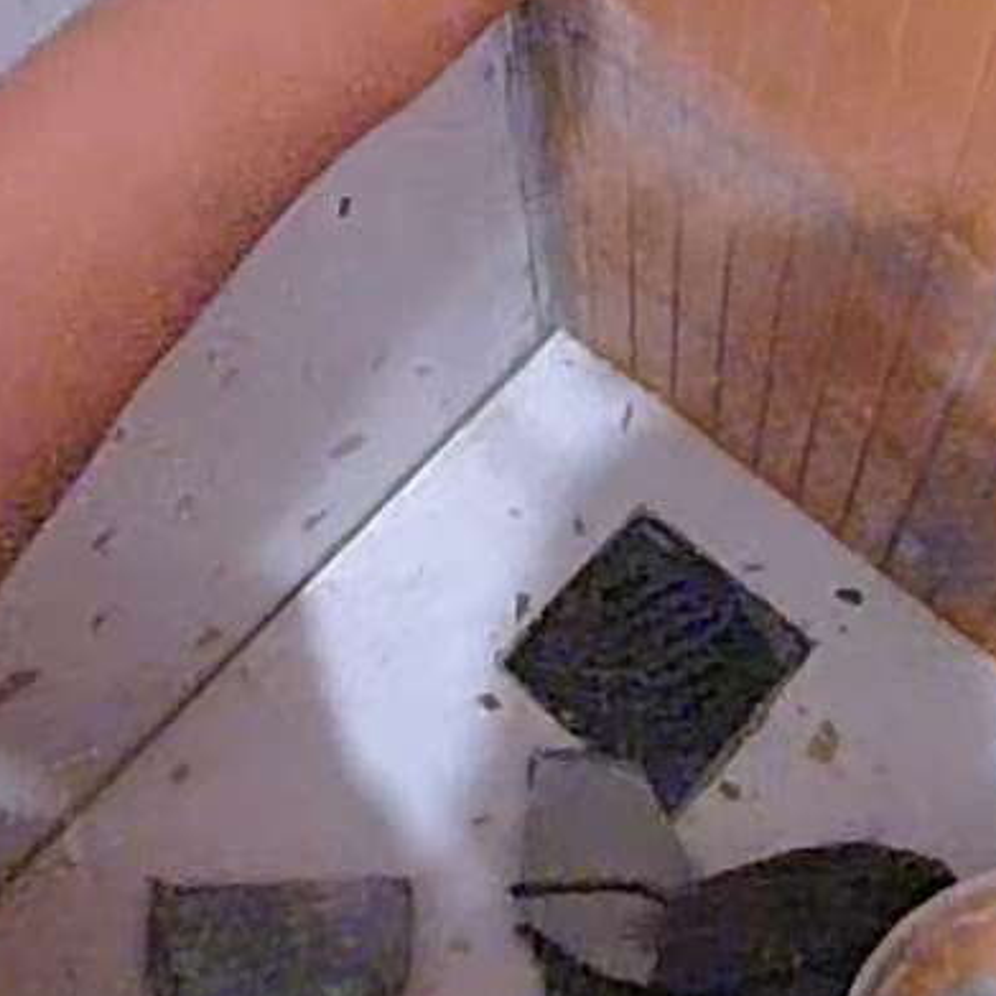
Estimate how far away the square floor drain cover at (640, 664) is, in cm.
76.2
